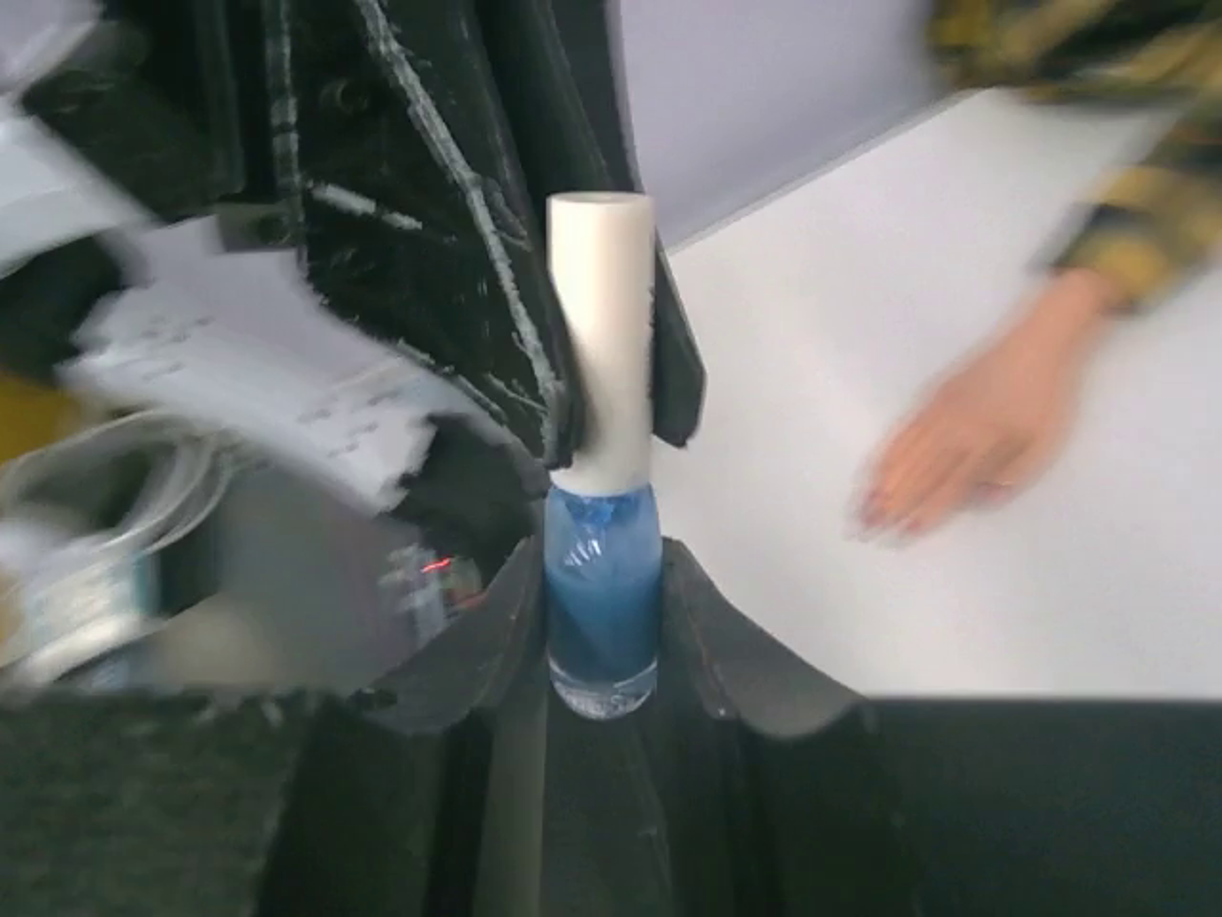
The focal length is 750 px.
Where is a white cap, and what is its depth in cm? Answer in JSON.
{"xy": [600, 234], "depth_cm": 10.0}
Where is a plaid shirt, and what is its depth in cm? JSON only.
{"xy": [1152, 228], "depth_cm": 49.0}
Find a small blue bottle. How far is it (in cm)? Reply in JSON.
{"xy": [600, 539], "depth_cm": 11.6}
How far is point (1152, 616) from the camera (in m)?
0.42
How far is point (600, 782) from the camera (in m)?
0.48
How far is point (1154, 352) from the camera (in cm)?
49.4
